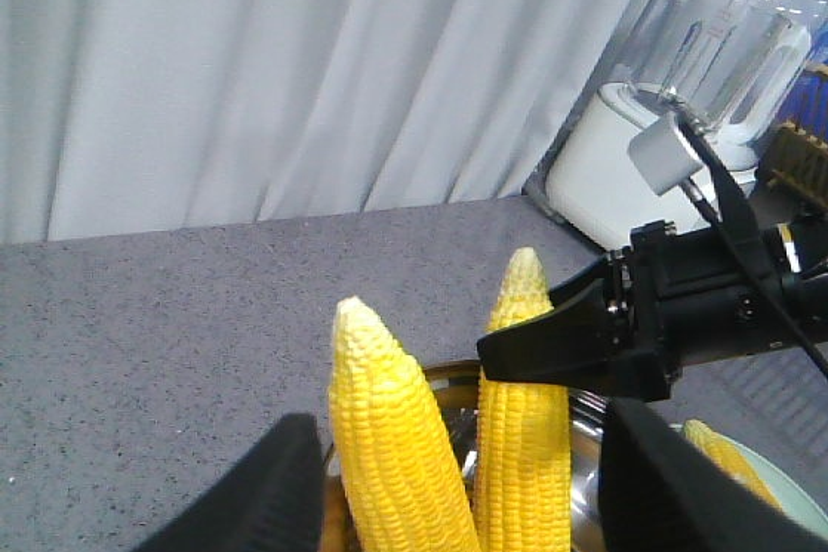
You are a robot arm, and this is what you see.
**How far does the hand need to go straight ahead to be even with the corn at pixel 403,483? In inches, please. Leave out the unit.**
5.2

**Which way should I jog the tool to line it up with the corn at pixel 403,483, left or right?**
left

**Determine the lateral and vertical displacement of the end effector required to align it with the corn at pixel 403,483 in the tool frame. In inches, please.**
0.7 to the left; 4.3 down

